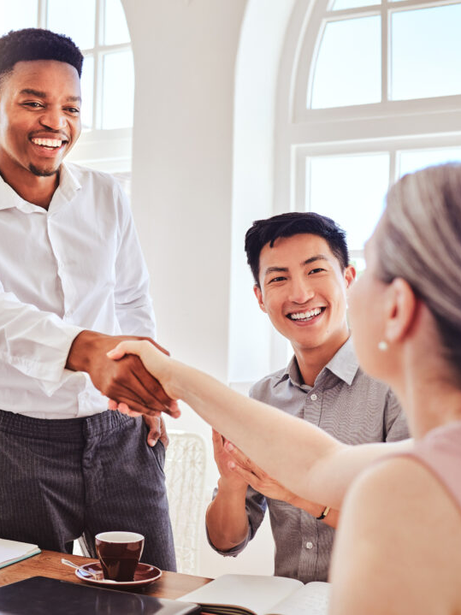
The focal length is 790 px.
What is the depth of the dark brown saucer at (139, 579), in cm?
138.1
